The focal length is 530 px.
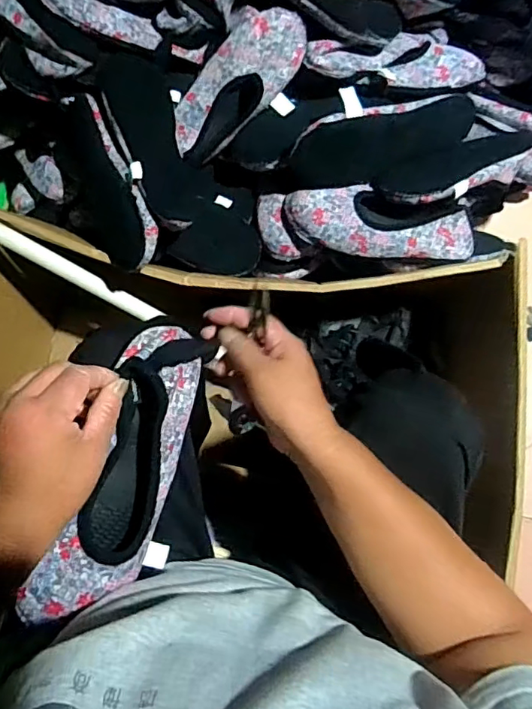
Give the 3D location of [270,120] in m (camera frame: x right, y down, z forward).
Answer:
(0.007, -0.319, 0.730)

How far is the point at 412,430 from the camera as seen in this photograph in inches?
18.08

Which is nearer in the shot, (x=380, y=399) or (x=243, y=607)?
(x=243, y=607)

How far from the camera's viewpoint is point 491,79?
92.1 cm

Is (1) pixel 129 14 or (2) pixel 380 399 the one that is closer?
(2) pixel 380 399

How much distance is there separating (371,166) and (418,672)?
0.573 meters

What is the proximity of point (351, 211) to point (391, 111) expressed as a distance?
12.9 centimetres

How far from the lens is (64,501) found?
0.347 meters

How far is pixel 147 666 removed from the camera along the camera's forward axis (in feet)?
0.995

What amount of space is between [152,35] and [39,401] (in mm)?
622

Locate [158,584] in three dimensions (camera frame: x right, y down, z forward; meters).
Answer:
(-0.085, 0.182, 0.422)

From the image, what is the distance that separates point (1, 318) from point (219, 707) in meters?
0.666

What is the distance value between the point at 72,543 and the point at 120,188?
1.403 ft

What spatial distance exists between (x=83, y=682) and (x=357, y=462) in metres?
0.227

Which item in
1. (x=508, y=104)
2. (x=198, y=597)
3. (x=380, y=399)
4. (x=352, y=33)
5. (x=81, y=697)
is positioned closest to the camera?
(x=81, y=697)

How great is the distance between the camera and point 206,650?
0.335 meters

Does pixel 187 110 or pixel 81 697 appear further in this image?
pixel 187 110

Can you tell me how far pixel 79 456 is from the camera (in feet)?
1.142

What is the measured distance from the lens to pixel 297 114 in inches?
28.67

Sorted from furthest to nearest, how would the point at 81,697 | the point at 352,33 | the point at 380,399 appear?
the point at 352,33, the point at 380,399, the point at 81,697

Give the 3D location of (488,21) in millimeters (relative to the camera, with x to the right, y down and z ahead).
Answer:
(355, -533, 855)

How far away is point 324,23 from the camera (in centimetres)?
69.8

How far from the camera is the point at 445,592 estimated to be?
0.386 metres
